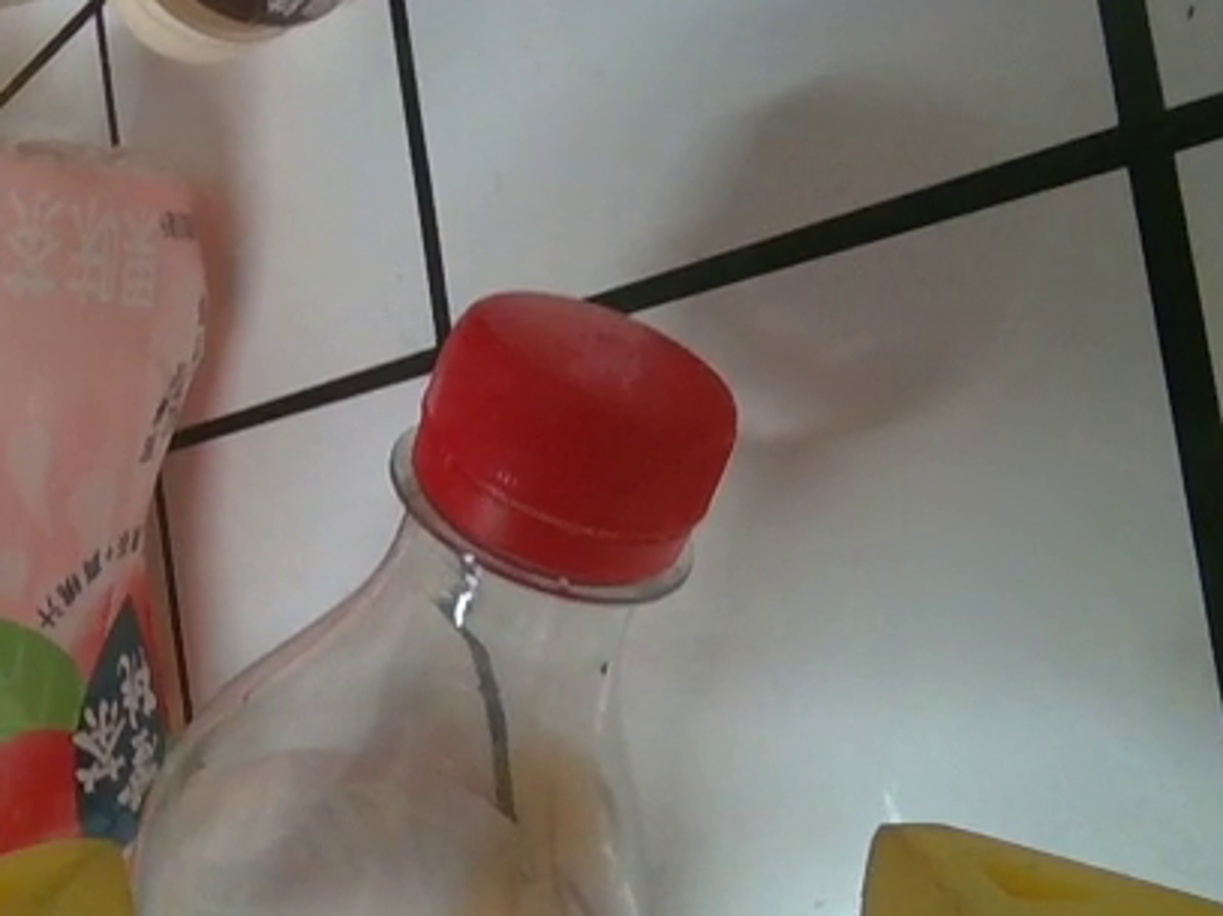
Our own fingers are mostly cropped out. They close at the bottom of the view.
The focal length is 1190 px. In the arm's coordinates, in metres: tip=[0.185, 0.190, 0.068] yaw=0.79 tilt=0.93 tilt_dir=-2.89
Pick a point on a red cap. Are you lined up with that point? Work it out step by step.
Red cap: at (578, 433)
Spot straight below the gripper: (888, 752)
Error right in the image ≈ -0.004 m
Error up in the image ≈ 0.037 m
Image right, in the arm's axes = (cos(yaw), sin(yaw)) = (cos(0.79), sin(0.79)) = (0.704, 0.710)
Image up, in the arm's axes = (-sin(yaw), cos(yaw)) = (-0.710, 0.704)
Move = error right × image right + error up × image up = -0.004 × (0.704, 0.710) + 0.037 × (-0.710, 0.704) = (-0.029, 0.023) m
Goal = tip + move = (0.185, 0.190) + (-0.029, 0.023) = (0.156, 0.213) m
Distance to move = √((-0.029)² + 0.023²) = 0.037 m
Lined up (within 0.02 m)? 0.037 ≥ 0.02, so no
